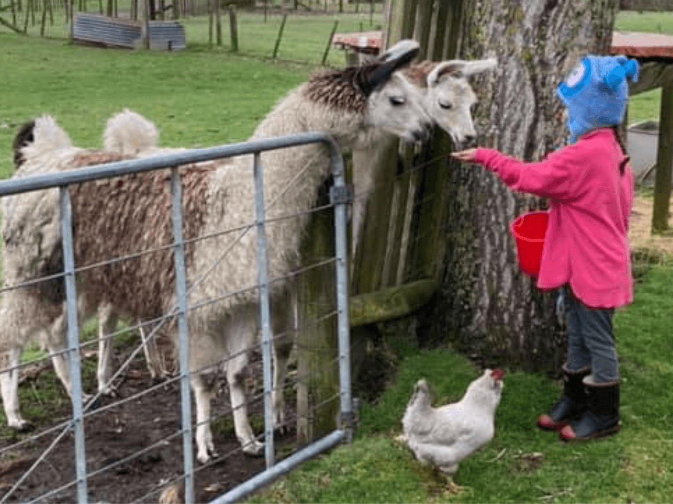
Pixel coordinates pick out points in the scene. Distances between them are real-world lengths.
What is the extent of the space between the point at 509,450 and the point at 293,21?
38.7 meters

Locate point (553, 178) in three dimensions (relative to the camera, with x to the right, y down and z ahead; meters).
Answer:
(0.88, -0.30, 4.26)

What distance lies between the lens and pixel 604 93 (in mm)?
4243

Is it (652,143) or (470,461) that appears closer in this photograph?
(470,461)

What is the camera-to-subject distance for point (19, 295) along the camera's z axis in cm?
546

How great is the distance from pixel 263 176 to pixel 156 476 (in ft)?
4.69

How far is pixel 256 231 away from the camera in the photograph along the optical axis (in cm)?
445

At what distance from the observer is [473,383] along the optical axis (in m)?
4.28

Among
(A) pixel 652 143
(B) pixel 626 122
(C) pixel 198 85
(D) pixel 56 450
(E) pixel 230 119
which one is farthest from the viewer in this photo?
(C) pixel 198 85

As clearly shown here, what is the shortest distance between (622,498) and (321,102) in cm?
215

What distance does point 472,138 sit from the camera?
187 inches

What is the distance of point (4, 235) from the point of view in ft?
18.3

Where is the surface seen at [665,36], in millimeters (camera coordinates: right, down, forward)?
(2993, -1959, 9543)

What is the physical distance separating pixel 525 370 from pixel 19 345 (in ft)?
8.50

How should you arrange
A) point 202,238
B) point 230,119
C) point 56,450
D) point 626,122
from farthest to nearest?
point 230,119 > point 626,122 > point 56,450 > point 202,238

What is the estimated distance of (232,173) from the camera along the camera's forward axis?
16.1ft

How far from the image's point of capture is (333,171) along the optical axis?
14.8 ft

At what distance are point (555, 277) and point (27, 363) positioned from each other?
216 centimetres

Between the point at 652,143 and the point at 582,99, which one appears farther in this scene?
the point at 652,143

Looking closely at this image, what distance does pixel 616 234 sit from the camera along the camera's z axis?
437 cm

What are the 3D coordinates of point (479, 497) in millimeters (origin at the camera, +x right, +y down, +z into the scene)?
(570, 978, 4202)

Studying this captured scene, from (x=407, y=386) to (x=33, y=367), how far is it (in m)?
2.44

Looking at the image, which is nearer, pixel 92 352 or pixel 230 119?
pixel 92 352
